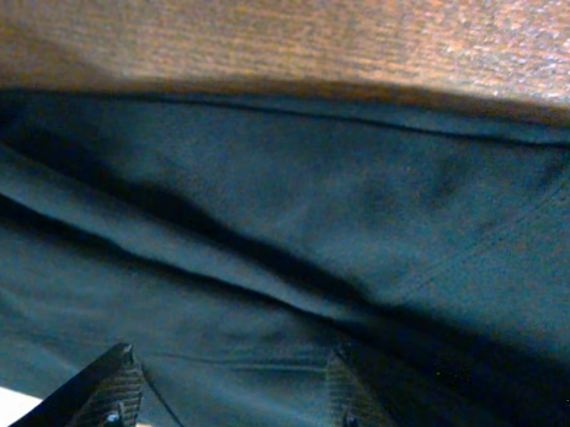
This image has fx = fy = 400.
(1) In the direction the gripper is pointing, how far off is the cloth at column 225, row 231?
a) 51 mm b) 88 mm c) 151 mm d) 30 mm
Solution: a
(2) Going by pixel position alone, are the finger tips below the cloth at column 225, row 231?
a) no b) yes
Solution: b
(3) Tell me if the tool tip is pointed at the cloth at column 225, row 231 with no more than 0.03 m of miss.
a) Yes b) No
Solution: a
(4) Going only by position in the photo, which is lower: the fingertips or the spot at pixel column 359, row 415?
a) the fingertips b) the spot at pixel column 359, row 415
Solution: b
